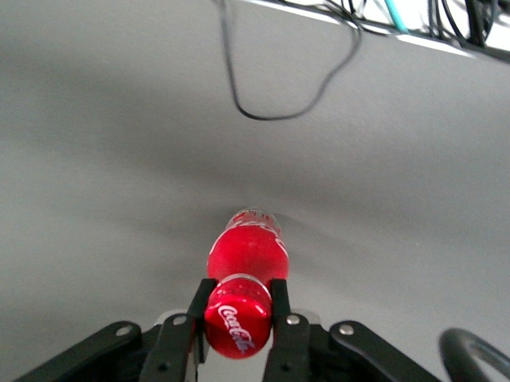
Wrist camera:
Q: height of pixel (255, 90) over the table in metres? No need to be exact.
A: 0.00 m
